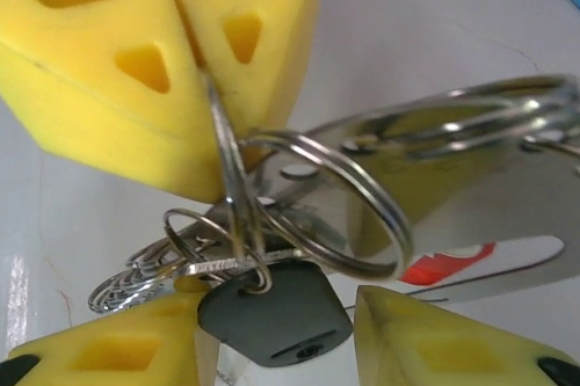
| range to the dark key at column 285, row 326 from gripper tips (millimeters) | 8 |
